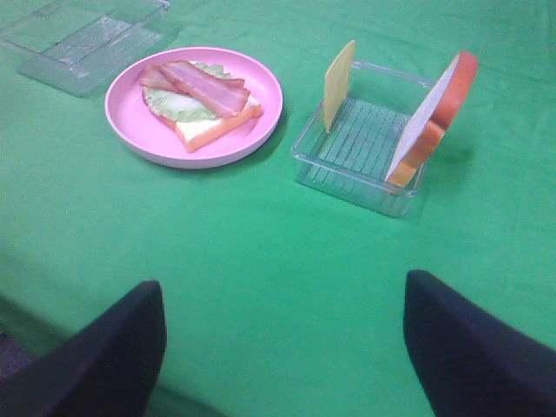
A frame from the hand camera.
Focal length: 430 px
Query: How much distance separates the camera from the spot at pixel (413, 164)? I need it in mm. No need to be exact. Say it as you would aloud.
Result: Four hundred twenty-seven millimetres.
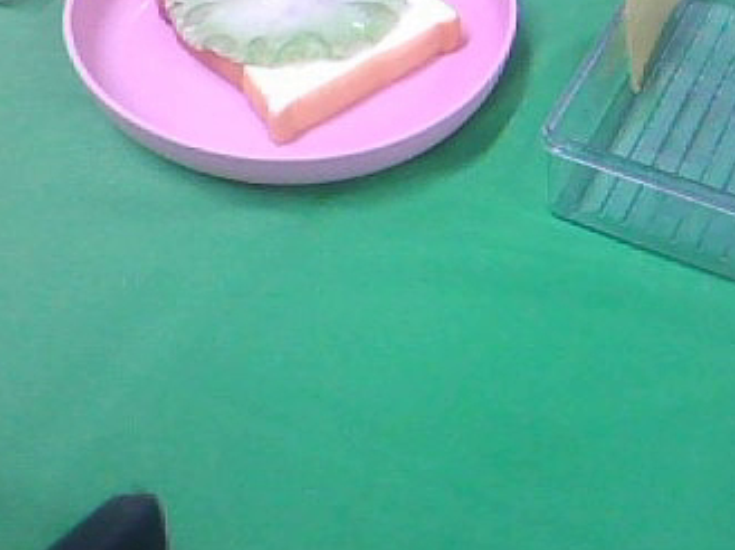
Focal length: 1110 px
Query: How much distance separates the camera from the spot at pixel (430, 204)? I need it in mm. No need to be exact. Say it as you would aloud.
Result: Four hundred sixty-eight millimetres.
